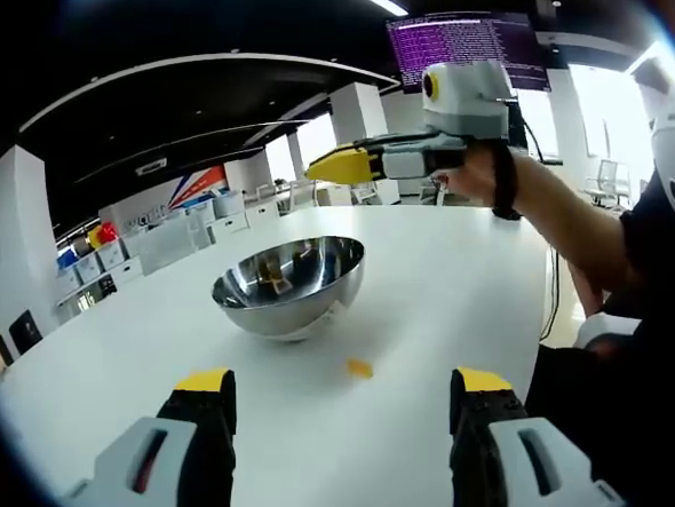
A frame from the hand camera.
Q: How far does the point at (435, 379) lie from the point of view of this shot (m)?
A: ~0.191 m
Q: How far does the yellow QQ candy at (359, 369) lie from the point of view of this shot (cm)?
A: ~23.0 cm
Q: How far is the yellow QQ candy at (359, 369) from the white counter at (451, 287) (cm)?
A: ~18.9 cm
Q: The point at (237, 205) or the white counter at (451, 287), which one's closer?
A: the white counter at (451, 287)
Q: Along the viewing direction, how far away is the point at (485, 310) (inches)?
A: ~10.2 in
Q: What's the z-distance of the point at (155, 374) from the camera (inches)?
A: ~9.8 in
